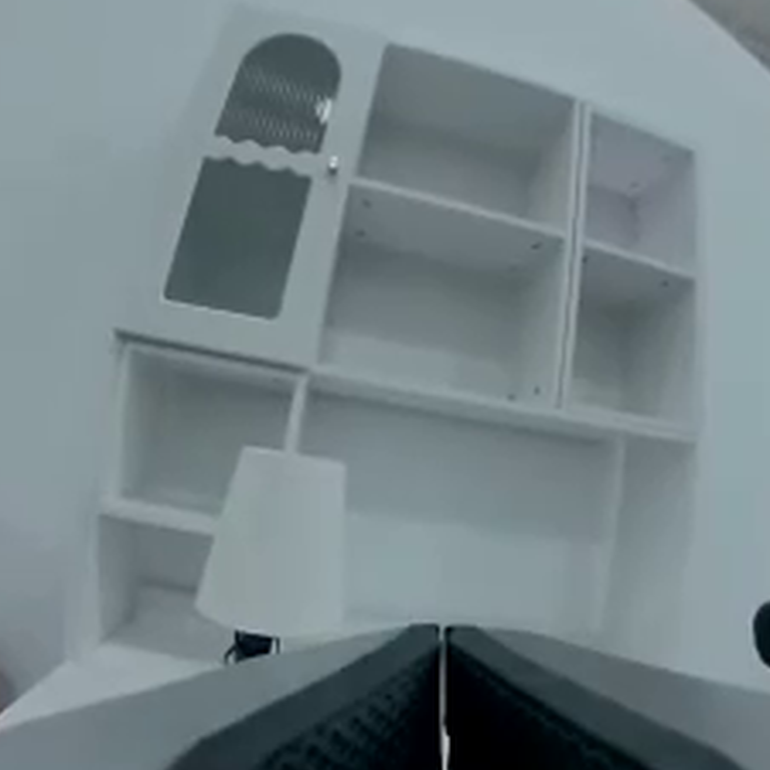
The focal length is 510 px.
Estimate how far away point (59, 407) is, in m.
0.864
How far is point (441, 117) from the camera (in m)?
1.050
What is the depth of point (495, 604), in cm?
99.3
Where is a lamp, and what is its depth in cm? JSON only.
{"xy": [274, 577], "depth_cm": 45.0}
